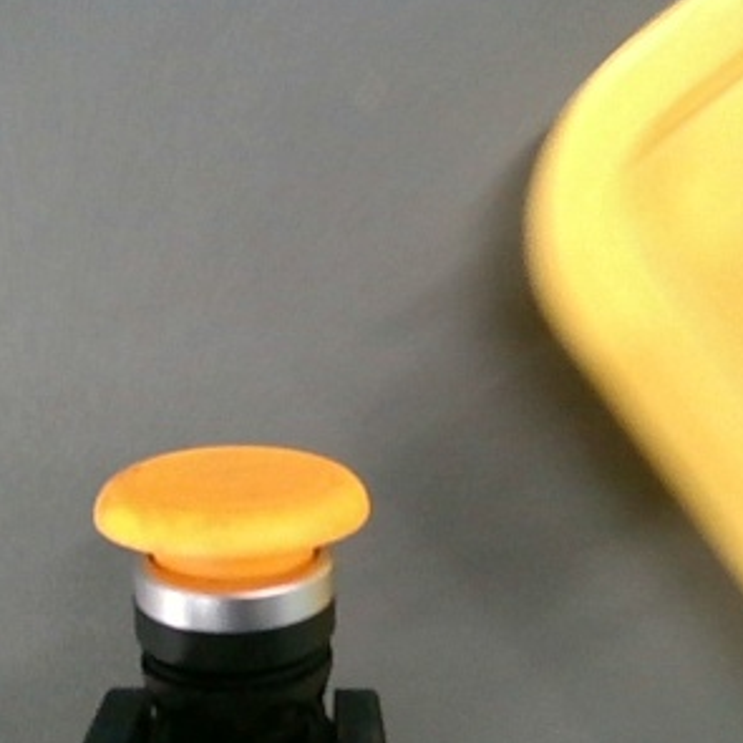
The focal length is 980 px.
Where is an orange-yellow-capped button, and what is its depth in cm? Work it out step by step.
Location: (235, 515)
Opposite edges: (94, 515), (366, 515)
Size in the image = 366 − 94 = 272 px
Actual size ≈ 3.9 cm
Depth = focal length × actual size ÷ size in the image = 980 × 3.9 ÷ 272 = 14.1 cm
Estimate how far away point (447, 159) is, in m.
0.21
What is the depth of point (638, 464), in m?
0.23
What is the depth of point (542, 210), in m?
0.18
